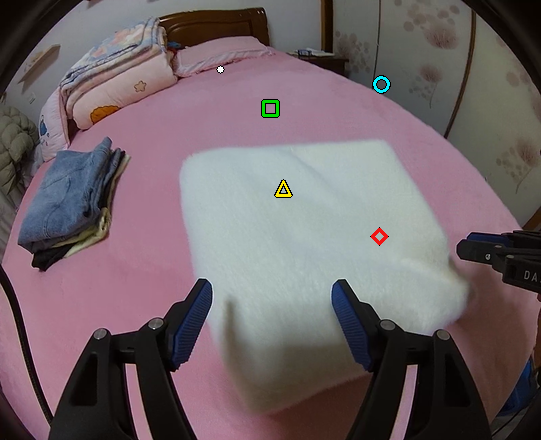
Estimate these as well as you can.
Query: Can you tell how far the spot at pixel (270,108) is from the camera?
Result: About 19.6 in from the camera.
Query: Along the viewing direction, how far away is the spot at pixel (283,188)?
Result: About 9.2 in from the camera.
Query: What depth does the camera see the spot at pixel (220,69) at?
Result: Maybe 35.0 in.
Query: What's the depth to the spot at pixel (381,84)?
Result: The camera is 42.9 in from the spot at pixel (381,84).
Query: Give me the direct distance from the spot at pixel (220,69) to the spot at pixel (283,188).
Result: About 43.5 in apart.
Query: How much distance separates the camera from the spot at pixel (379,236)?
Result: Depth: 7.8 in.
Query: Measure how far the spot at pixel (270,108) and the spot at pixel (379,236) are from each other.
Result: Close to 18.2 in.
